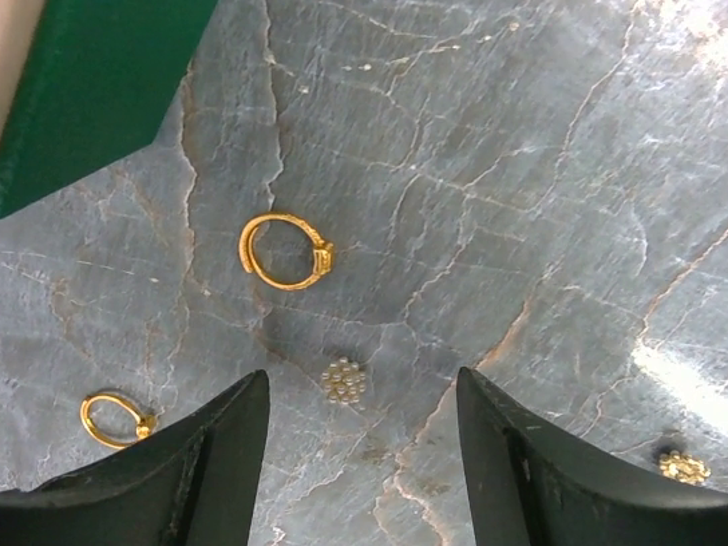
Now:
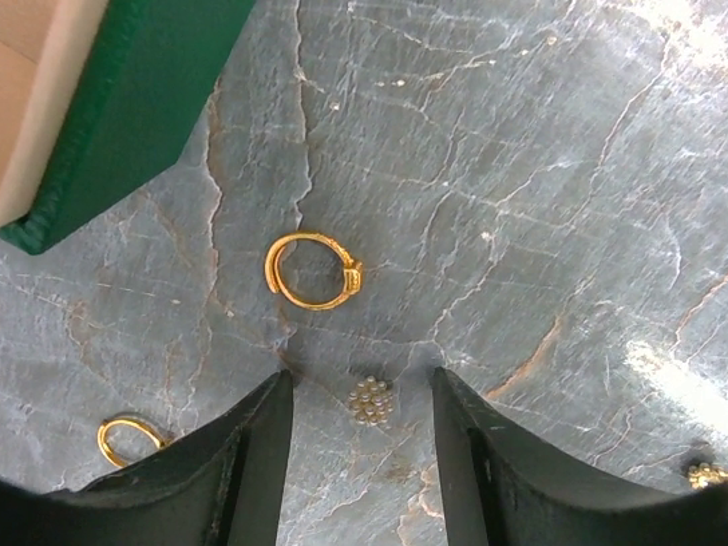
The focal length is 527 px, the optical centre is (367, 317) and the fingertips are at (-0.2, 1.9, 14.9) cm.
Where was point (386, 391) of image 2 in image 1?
[358, 372]
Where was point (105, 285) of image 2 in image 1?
[85, 263]
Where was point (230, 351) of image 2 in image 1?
[207, 329]
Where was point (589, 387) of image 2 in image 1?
[559, 372]
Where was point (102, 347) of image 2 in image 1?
[84, 323]
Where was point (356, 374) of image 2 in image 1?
[330, 354]
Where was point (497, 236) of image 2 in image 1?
[464, 219]
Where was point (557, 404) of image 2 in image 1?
[528, 389]
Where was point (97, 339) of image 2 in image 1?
[79, 315]
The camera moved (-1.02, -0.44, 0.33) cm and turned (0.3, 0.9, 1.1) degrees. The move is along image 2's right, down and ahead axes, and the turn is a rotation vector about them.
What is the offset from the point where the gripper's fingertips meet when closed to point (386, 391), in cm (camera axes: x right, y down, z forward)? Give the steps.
Match in image 1: (358, 372)
Lens distortion: small
Without the rotation = (358, 372) rotated by (-0.3, -0.9, -1.1) degrees = (351, 375)
Parallax in x = 351 - 386 = -35 px
Pixels from centre = 351 - 367 = -16 px
Depth = (focal length * move right - pixels from centre * move ahead) / parallax = (527 * (-1.02) - (-16) * 0.33) / (-35) = (-537.54 - (-5.28)) / (-35) = -532.26 / (-35) = 15.2 cm
Right of the camera = (x - centre x) * depth / focal length = (386 - 367) * 15.2 / 527 = 0.5 cm
Down from the camera = (y - centre y) * depth / focal length = (391 - 317) * 15.2 / 527 = 2.1 cm
From the fingertips = (right, down, depth) - fingertips = (0.5, 2.1, 15.2) - (-0.2, 1.9, 14.9) = (0.7, 0.2, 0.3) cm
Would the fingertips close on that exact spot? yes
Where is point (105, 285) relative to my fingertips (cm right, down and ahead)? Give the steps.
Match in image 1: (85, 263)
Lens distortion: small
Without the rotation = (85, 263) rotated by (-0.3, -0.9, -1.1) degrees = (73, 271)
Parallax in x = 73 - 105 = -32 px
Pixels from centre = 73 - 367 = -294 px
Depth = (focal length * move right - pixels from centre * move ahead) / parallax = (527 * (-1.02) - (-294) * 0.33) / (-32) = (-537.54 - (-97.02)) / (-32) = -440.52 / (-32) = 13.8 cm
Right of the camera = (x - centre x) * depth / focal length = (105 - 367) * 13.8 / 527 = -6.9 cm
Down from the camera = (y - centre y) * depth / focal length = (285 - 317) * 13.8 / 527 = -0.8 cm
From the fingertips = (right, down, depth) - fingertips = (-6.9, -0.8, 13.8) - (-0.2, 1.9, 14.9) = (-6.7, -2.7, -1.1) cm
Would the fingertips close on that exact spot? no
